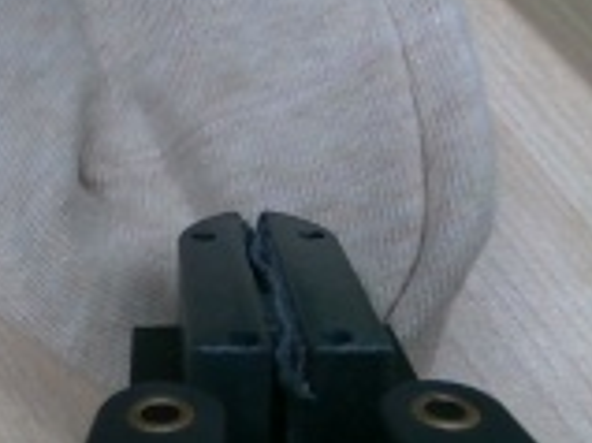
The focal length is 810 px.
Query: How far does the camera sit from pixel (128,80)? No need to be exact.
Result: ~10 centimeters
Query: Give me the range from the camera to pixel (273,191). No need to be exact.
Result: ~10 centimeters
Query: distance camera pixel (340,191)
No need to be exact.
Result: ~10 centimeters
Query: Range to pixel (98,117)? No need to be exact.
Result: ~10 centimeters
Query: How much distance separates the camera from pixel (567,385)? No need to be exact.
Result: ~13 centimeters
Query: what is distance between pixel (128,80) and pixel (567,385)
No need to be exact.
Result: ~8 centimeters
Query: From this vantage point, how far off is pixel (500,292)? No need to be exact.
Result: ~13 centimeters
